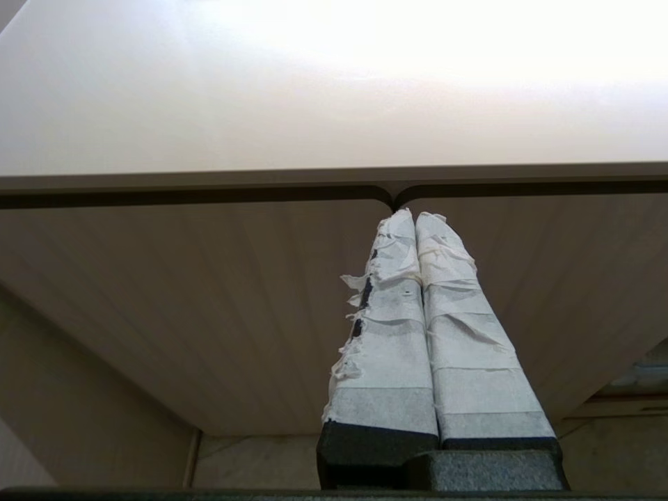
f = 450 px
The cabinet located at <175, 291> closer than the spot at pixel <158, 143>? No
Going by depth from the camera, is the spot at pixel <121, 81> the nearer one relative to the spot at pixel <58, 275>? Yes
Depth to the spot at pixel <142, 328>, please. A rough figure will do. ~61 centimetres
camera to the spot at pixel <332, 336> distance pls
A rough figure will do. ~62 centimetres
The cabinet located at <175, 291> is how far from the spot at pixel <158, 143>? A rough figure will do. ~19 centimetres
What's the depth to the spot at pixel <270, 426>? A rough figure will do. ~103 centimetres
